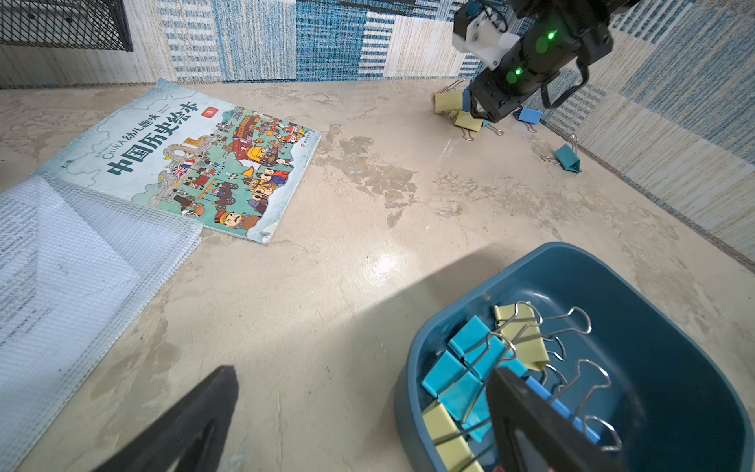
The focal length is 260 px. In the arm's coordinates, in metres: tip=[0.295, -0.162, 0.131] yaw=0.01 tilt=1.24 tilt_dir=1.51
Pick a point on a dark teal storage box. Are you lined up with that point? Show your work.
Dark teal storage box: at (674, 410)
Where the gripper would land if lowered vertically: (330, 433)
Offset right in the image ~ 0.270 m
Offset up in the image ~ 0.018 m
Image right, in the arm's axes = (cos(yaw), sin(yaw)) = (cos(0.01), sin(0.01)) = (1.000, 0.010)
Image up, in the arm's axes = (-sin(yaw), cos(yaw)) = (-0.010, 1.000)
Move = offset right * image right + offset up * image up = 0.270 * (1.000, 0.010) + 0.018 * (-0.010, 1.000) = (0.270, 0.021) m
New position = tip + move = (0.295, -0.162) + (0.270, 0.021) = (0.565, -0.141) m
Distance to move = sqrt(0.270**2 + 0.021**2) = 0.271 m
Lined up (within 0.02 m)? 0.271 >= 0.02, so no
